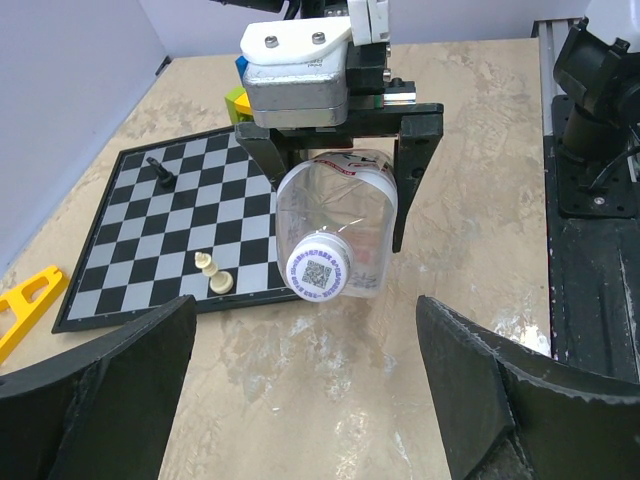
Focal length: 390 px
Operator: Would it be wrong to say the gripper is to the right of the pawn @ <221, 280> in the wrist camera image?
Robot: no
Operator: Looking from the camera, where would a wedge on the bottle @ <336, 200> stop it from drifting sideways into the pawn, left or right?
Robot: left
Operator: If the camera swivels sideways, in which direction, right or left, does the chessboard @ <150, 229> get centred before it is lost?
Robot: left
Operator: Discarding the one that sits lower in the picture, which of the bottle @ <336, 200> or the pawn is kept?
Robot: the bottle
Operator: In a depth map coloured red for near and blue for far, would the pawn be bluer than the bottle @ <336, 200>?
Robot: yes
